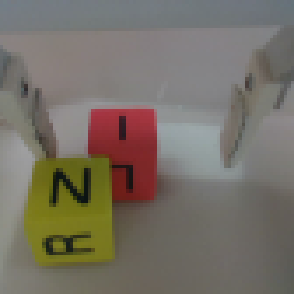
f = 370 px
Estimate the yellow cube's real width, not how big it looks in the image. Tell me briefly. Around 3.3cm across.
What's the distance to the yellow cube from the camera position? Answer in a sentence. I'd estimate 14.3cm.
